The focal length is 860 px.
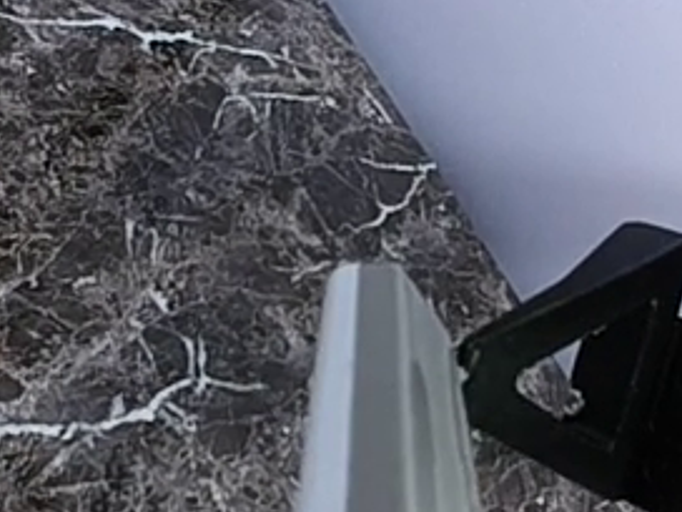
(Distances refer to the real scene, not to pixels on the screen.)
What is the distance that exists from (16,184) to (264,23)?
32.8cm

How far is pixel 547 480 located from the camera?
644 mm

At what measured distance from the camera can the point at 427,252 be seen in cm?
69.4

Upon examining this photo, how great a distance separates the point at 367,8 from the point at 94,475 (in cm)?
63.4

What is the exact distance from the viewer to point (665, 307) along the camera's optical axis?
7.34 inches

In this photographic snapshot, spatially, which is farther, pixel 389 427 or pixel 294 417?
pixel 294 417

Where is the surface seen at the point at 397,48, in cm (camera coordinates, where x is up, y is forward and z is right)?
(21.3, 86.7, 5.7)

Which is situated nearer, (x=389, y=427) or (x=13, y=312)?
(x=389, y=427)

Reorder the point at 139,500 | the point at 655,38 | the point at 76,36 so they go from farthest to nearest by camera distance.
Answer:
1. the point at 655,38
2. the point at 76,36
3. the point at 139,500

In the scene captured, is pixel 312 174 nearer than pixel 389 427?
No

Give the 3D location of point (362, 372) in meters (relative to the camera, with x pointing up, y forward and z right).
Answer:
(-0.016, 0.115, 0.003)

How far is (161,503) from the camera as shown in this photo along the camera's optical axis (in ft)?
1.277

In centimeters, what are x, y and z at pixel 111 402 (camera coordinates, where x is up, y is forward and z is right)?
(-7.0, 40.0, -11.1)

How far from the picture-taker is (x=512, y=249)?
0.846 m

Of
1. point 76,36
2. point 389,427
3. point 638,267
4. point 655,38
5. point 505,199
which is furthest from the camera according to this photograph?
point 505,199

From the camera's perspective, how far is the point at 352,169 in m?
0.675

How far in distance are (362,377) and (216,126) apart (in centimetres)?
48.0

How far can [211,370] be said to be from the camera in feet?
1.504

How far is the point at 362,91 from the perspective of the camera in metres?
0.759

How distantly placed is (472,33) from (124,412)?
0.563 m

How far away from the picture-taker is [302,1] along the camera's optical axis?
77.2 centimetres

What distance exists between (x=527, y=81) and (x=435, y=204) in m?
0.167

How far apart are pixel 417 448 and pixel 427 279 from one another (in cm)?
57.3
